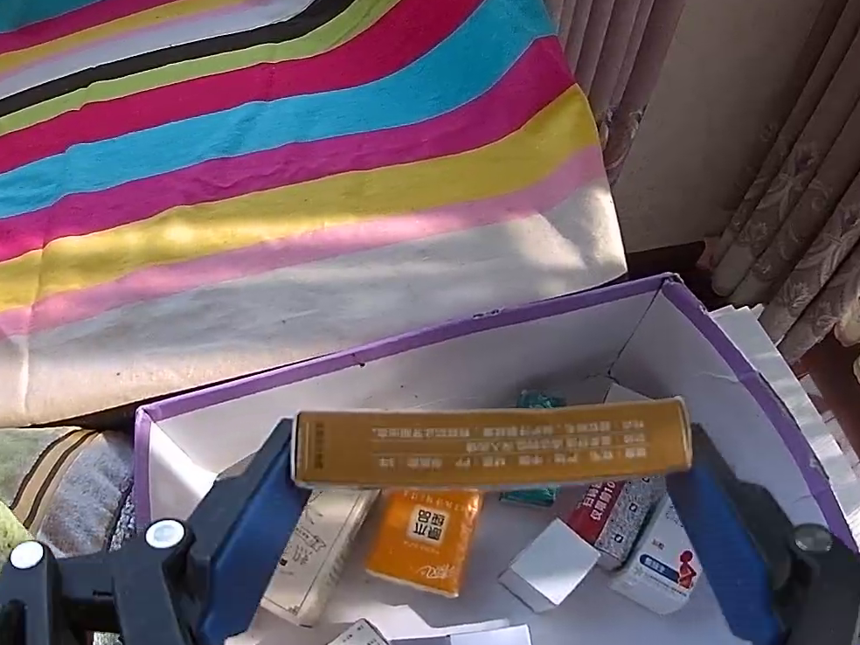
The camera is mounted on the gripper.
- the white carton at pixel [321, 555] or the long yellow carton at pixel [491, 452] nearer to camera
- The long yellow carton
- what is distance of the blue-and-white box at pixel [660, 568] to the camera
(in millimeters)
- 256 mm
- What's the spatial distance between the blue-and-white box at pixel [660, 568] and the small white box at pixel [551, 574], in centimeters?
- 6.3 cm
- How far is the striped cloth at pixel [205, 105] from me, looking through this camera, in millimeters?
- 357 mm
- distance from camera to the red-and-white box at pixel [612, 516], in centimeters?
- 28.5 cm
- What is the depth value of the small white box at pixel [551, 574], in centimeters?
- 24.7 cm
